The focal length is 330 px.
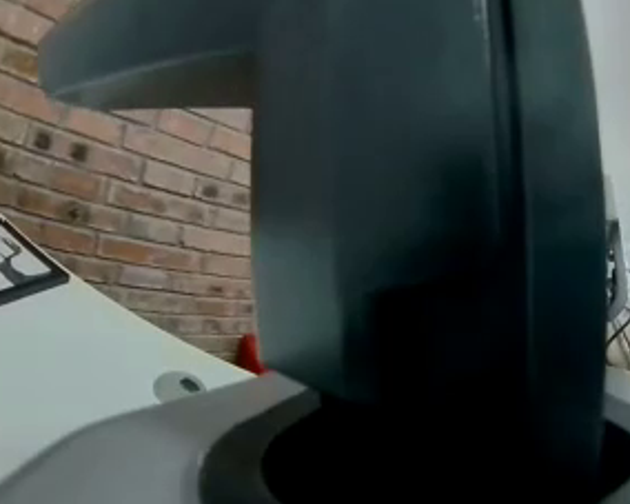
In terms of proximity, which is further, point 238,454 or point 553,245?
point 238,454

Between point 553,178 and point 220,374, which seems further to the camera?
point 220,374

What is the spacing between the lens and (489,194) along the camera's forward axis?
0.176ft

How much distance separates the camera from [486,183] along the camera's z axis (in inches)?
2.11

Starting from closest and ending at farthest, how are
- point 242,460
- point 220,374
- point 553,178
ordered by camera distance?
point 553,178, point 242,460, point 220,374

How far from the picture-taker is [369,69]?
61 millimetres

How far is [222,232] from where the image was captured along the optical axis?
2.820 ft

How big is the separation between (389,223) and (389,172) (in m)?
0.010

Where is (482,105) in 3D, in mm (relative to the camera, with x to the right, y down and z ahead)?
(29, -27, 51)

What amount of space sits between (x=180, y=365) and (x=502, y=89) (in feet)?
1.716

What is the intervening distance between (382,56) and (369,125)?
0.58 inches

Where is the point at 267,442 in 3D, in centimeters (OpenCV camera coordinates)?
(-1.2, 4.0, 7.3)

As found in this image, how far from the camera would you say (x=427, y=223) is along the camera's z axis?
0.198 feet

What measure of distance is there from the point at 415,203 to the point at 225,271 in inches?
34.82

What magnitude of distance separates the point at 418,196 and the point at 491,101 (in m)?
0.023

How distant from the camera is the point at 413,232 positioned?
6.2 cm

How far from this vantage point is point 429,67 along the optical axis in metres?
0.055

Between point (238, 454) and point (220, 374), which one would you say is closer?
point (238, 454)

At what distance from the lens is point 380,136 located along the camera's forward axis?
62 mm

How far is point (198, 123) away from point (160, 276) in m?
0.361

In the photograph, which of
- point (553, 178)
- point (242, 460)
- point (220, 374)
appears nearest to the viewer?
point (553, 178)

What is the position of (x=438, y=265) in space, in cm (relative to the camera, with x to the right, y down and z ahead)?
(2.3, 0.3, 6.1)

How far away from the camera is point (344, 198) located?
0.224 feet
